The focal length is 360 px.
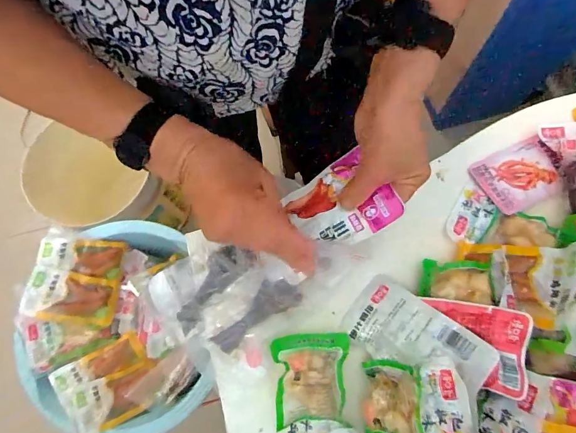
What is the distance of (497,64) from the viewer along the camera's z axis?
449 mm

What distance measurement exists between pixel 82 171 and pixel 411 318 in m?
0.909

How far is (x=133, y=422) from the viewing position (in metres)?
0.611

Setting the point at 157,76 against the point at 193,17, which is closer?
the point at 193,17

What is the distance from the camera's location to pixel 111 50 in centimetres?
31.1

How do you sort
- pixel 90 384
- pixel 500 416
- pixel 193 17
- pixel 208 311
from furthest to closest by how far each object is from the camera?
pixel 90 384
pixel 208 311
pixel 500 416
pixel 193 17

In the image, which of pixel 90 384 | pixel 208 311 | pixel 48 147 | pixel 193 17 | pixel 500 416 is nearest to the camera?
pixel 193 17

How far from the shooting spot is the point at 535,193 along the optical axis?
40.2 cm

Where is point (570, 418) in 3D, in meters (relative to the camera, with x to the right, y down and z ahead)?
(0.234, 0.168, 0.283)

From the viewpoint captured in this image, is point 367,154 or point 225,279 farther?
point 225,279

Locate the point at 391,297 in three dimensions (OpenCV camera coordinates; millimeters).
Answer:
(113, 88, 385)

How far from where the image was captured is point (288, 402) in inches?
14.22

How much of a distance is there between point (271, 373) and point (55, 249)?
49.0 centimetres

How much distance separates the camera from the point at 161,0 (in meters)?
0.251

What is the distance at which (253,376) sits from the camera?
37.1 cm

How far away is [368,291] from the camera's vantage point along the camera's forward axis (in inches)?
15.67

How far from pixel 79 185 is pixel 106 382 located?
1.708 ft

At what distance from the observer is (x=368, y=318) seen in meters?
0.378

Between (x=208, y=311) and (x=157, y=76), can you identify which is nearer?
(x=157, y=76)

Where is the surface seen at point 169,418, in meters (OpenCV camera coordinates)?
(-0.195, 0.338, 0.623)

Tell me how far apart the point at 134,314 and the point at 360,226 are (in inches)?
21.58

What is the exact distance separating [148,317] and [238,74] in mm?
559

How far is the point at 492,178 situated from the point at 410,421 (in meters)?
0.295
